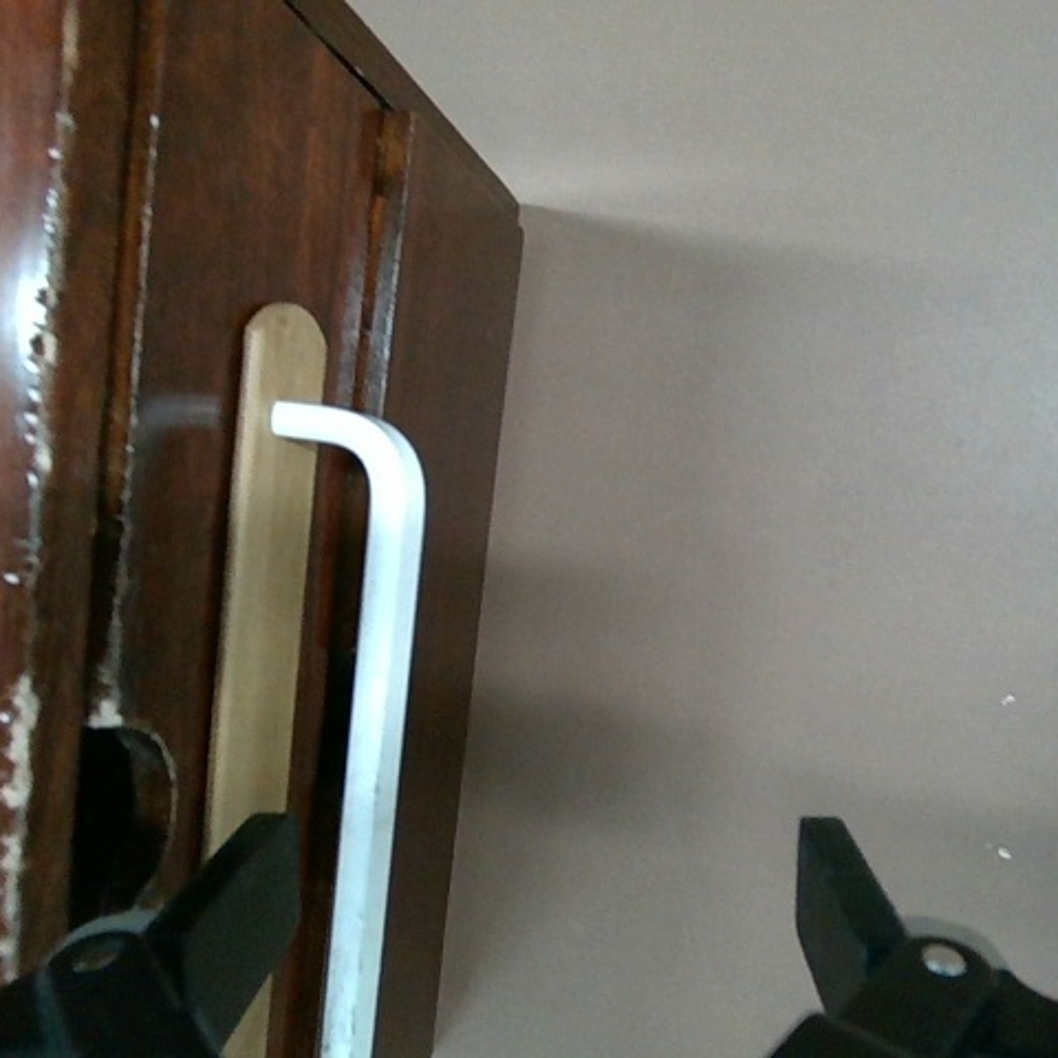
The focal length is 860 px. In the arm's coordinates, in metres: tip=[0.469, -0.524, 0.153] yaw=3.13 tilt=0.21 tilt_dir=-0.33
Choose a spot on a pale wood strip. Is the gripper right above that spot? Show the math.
Pale wood strip: at (265, 638)
Where the gripper would land: (657, 692)
Offset right in the picture ≈ -0.064 m
Offset up in the picture ≈ 0.042 m
Picture right, in the arm's axes = (cos(yaw), sin(yaw)) = (cos(3.13), sin(3.13)) = (-1.000, 0.012)
Picture up, in the arm's axes = (-sin(yaw), cos(yaw)) = (-0.012, -1.000)
Move = offset right × picture right + offset up × picture up = -0.064 × (-1.000, 0.012) + 0.042 × (-0.012, -1.000) = (0.063, -0.043) m
New position = tip + move = (0.469, -0.524) + (0.063, -0.043) = (0.532, -0.567) m
Distance to move = √(0.063² + (-0.043)²) = 0.076 m
Lined up (within 0.02 m)? 0.076 ≥ 0.02, so no
